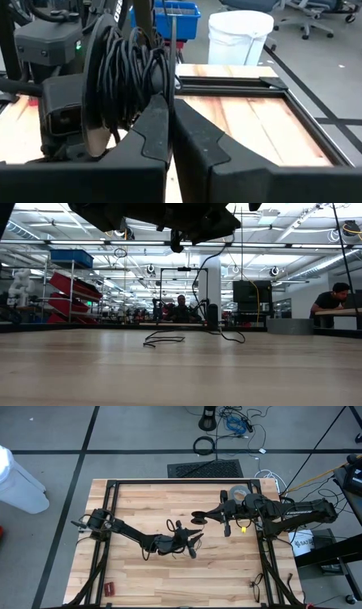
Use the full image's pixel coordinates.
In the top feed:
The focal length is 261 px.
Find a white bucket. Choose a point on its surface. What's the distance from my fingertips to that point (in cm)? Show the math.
Where the fingertips would meet: at (170, 108), depth ≈ 10.9 cm
White bucket: at (240, 37), depth ≈ 169.4 cm
Ahead = object depth - fingertip depth = 169.4 - 10.9 = 158.5 cm
Right of the fingertips ≈ 61.3 cm
Down from the fingertips ≈ -19.0 cm
Straight-line distance = √(ahead² + right² + down²) = √(158.5² + 61.3² + (-19.0)²) = 171.0 cm
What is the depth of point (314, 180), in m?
0.035
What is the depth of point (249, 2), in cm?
245.5
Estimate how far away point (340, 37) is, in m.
3.156
